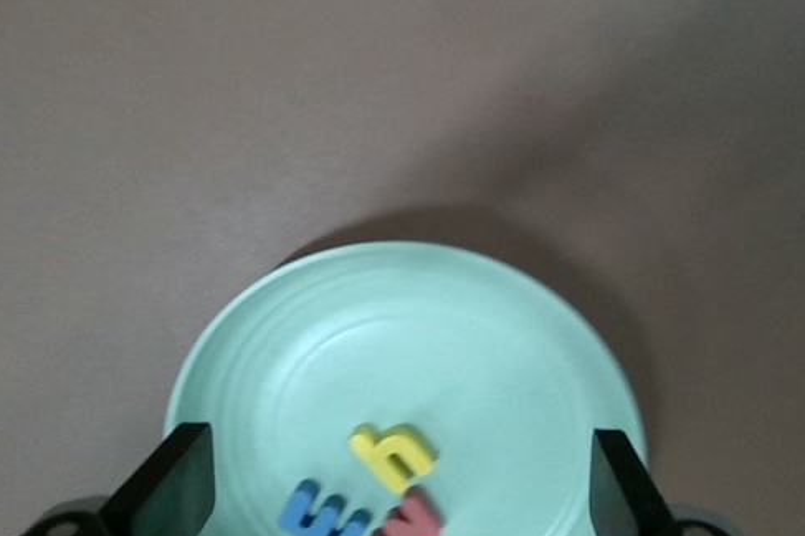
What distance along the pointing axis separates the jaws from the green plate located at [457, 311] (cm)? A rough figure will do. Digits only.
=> 11
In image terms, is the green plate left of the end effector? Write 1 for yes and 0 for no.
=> 0
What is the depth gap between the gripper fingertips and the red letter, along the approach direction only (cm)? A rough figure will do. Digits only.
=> 12
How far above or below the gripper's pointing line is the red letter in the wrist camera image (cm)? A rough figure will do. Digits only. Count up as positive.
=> -9
